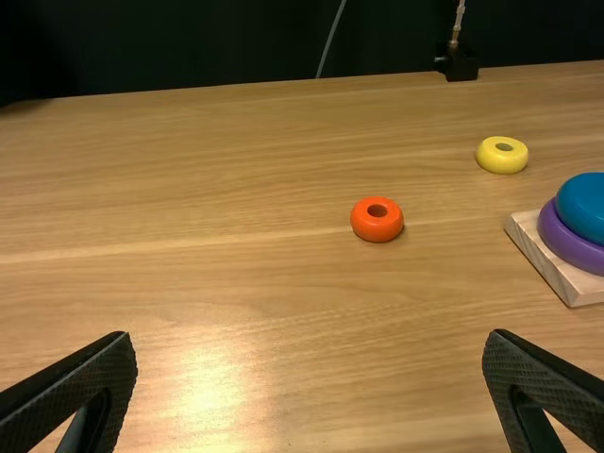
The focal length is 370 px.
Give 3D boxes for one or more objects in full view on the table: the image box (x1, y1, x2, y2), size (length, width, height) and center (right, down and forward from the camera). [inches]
- orange ring: [350, 196, 404, 243], [1.6, 1.5, 0.8], [2.4, -0.1, 12.0] in

